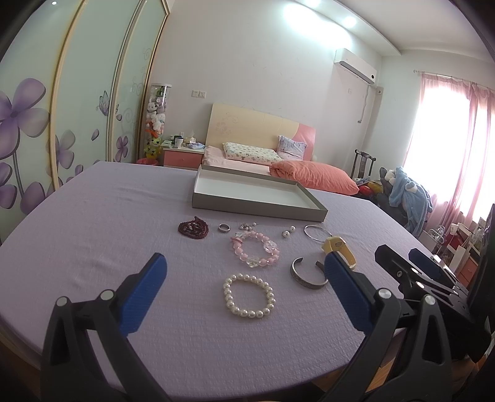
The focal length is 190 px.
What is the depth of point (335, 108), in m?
2.445
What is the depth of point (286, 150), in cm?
237.7
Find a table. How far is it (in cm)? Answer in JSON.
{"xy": [93, 235], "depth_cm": 22.8}
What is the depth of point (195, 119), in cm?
213.8
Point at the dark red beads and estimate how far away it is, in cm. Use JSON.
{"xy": [193, 228], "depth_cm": 31.5}
